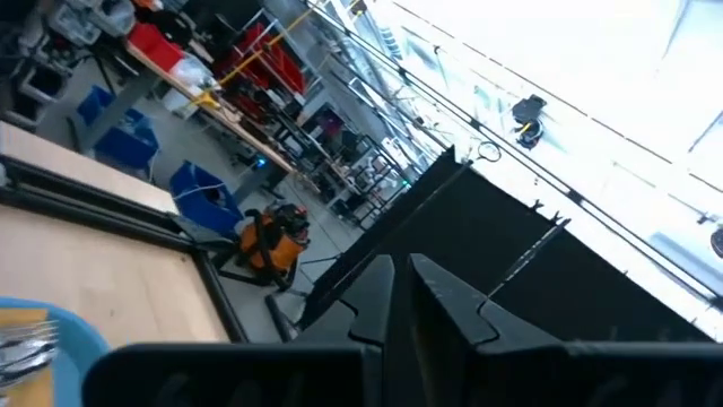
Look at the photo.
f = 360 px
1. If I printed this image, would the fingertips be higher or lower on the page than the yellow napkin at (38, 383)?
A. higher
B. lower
A. higher
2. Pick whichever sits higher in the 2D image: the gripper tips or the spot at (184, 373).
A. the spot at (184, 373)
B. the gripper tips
B. the gripper tips
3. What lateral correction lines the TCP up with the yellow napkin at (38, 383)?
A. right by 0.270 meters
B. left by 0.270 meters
B. left by 0.270 meters
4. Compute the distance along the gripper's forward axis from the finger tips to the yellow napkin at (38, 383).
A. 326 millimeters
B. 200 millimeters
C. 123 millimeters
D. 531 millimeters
C. 123 millimeters
